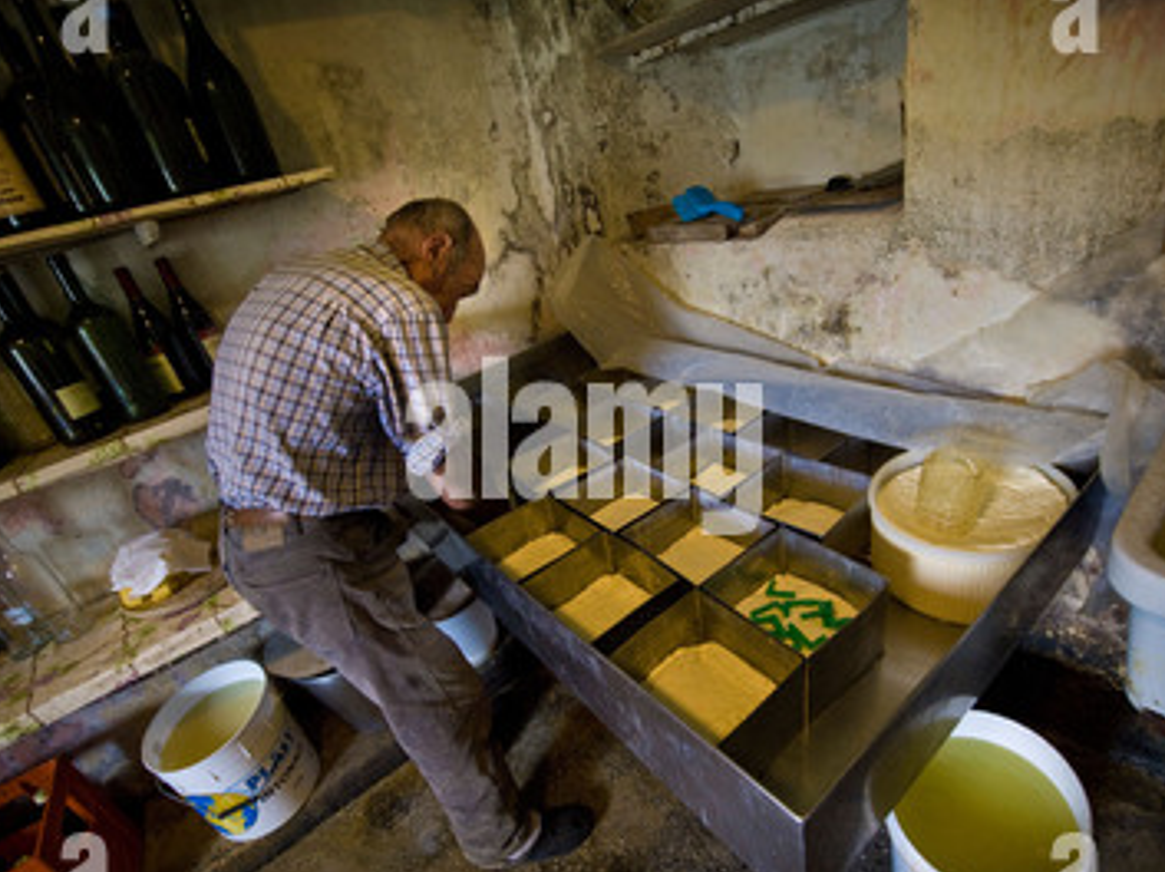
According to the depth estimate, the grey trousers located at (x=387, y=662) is 4.2 feet from the camera.
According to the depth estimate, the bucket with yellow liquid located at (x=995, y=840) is 3.8 feet from the camera.
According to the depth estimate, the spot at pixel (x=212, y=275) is 5.6 feet from the camera.
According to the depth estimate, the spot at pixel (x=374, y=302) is 3.8 feet from the camera.
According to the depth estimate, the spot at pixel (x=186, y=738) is 5.3 feet from the camera.
